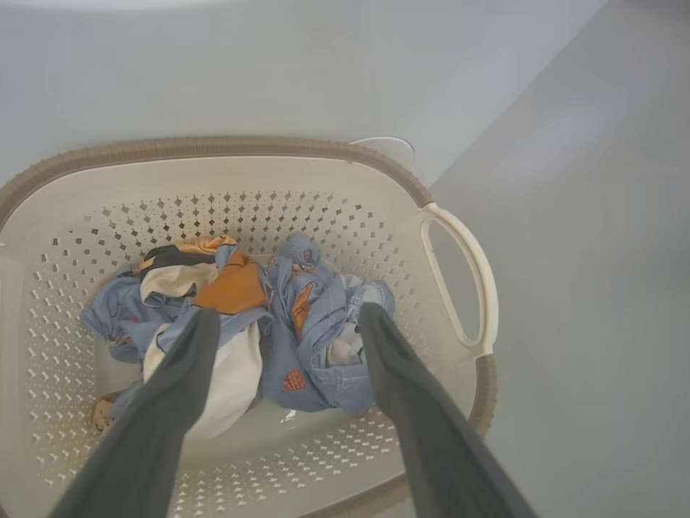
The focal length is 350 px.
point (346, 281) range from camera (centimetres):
31.4
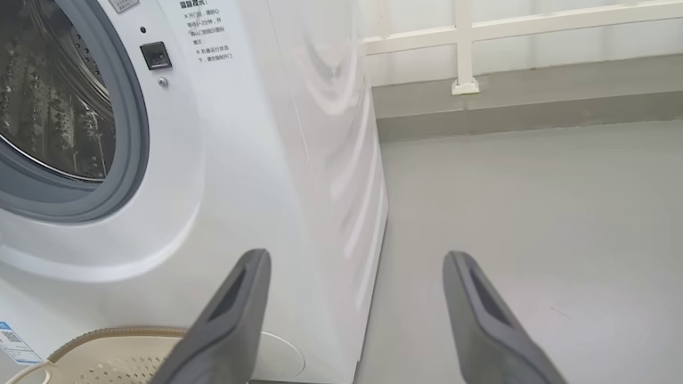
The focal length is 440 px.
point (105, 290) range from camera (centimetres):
54.3
